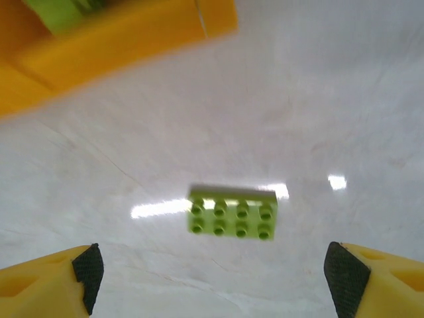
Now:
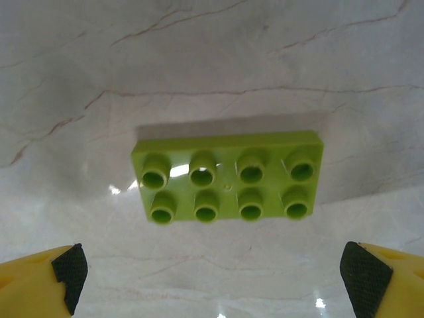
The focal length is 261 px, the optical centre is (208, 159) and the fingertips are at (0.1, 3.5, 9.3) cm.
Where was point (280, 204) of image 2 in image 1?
[256, 231]
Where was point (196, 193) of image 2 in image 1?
[215, 220]
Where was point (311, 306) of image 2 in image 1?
[278, 306]
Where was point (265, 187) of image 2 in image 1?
[249, 221]
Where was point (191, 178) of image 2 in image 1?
[214, 212]
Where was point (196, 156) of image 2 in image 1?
[217, 202]
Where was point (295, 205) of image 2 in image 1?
[263, 233]
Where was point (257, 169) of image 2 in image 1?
[245, 212]
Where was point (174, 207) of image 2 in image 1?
[203, 226]
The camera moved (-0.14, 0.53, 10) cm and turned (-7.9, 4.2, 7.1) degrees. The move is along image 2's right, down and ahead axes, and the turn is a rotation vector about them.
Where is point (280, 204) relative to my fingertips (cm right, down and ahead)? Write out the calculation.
Match in image 1: (256, 231)
Lens distortion: small
Corrected for the turn = (256, 231) rotated by (7.9, -4.2, -7.1) degrees = (241, 188)
Shift in x = 241 - 280 = -39 px
Pixels from centre = 241 - 208 = 33 px
Depth = (focal length * move right - pixels from centre * move ahead) / shift = (261 * (-0.14) - 33 * 10) / (-39) = (-36.54 - 330) / (-39) = -366.54 / (-39) = 9.4 cm
Right of the camera = (x - centre x) * depth / focal length = (280 - 208) * 9.4 / 261 = 2.6 cm
Down from the camera = (y - centre y) * depth / focal length = (204 - 159) * 9.4 / 261 = 1.6 cm
Offset = (right, down, depth) - fingertips = (2.6, 1.6, 9.4) - (0.1, 3.5, 9.3) = (2.5, -1.9, 0.1) cm
Is that point where the fingertips would close? maybe
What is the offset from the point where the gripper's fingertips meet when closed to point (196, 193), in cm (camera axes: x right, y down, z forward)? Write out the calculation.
Match in image 1: (215, 220)
Lens distortion: small, but the shift is too small to rely on once the turn is undone
Depth by eye: about 9.4 cm
Right of the camera = (x - centre x) * depth / focal length = (196 - 208) * 9.4 / 261 = -0.4 cm
Down from the camera = (y - centre y) * depth / focal length = (193 - 159) * 9.4 / 261 = 1.2 cm
Offset = (right, down, depth) - fingertips = (-0.4, 1.2, 9.4) - (0.1, 3.5, 9.3) = (-0.5, -2.3, 0.1) cm
Is that point where the fingertips would close? no
